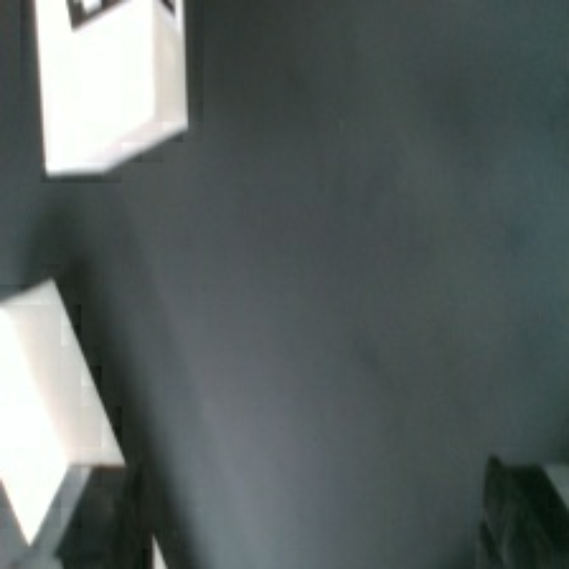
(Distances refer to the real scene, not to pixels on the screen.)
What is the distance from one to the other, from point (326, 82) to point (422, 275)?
57 mm

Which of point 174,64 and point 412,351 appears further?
point 412,351

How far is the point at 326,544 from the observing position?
0.557 ft

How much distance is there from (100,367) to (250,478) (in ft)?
0.219

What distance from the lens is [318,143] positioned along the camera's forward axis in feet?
0.508

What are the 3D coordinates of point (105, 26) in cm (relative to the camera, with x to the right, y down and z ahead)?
(-5.4, -4.2, 11.9)

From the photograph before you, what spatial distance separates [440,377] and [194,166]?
10.9 centimetres

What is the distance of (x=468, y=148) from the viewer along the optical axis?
15.3 centimetres

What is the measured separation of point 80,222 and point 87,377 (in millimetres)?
35

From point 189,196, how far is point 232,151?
0.065ft

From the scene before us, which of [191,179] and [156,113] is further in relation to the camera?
[191,179]

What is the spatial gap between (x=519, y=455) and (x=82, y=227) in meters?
0.183

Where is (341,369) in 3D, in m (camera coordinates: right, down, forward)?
(0.022, 0.020, 0.163)

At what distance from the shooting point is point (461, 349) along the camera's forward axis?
0.526ft

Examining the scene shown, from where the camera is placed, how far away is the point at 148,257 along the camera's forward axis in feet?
0.527

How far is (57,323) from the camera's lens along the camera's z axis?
15.3 centimetres

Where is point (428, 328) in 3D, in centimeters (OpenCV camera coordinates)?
(5.5, 1.1, 16.0)

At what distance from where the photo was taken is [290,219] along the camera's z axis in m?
0.158

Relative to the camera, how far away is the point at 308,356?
6.39 inches

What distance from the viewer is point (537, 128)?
0.498ft
